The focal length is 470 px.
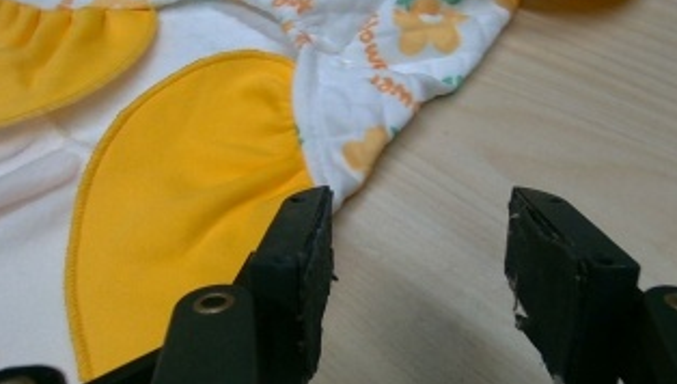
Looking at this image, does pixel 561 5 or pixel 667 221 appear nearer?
pixel 667 221

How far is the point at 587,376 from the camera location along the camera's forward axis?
0.069m

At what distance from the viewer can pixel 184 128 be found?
169 mm

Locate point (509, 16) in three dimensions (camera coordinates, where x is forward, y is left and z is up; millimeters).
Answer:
(189, -71, 73)

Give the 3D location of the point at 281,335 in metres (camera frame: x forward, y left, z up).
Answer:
(0.072, 0.009, -0.022)

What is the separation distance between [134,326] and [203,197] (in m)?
0.043

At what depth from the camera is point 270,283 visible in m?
0.071

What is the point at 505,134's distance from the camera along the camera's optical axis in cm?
16.0

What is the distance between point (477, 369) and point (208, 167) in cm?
10.4

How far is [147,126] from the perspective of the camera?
0.169 meters

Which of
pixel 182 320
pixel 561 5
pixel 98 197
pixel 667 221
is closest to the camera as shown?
pixel 182 320

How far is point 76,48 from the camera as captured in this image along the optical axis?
199 mm

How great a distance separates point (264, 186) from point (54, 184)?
0.256 feet

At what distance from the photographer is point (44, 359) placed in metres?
0.138

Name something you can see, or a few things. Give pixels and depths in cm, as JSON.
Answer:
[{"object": "yellow panel", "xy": [182, 182], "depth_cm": 15.7}]

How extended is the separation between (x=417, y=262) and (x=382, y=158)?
4.0 centimetres

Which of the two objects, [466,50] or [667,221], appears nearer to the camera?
[667,221]

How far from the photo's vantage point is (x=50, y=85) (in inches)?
7.42
